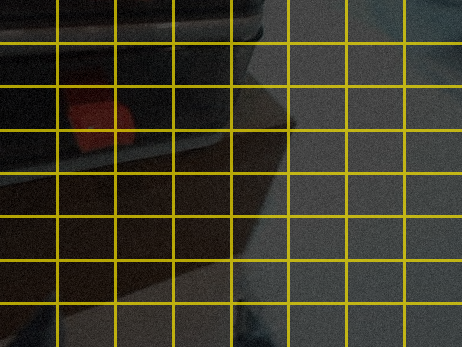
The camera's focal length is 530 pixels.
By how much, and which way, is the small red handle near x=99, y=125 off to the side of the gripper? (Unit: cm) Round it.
Left: 2 centimeters
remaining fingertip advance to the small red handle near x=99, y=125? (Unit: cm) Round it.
Approx. 7 centimeters
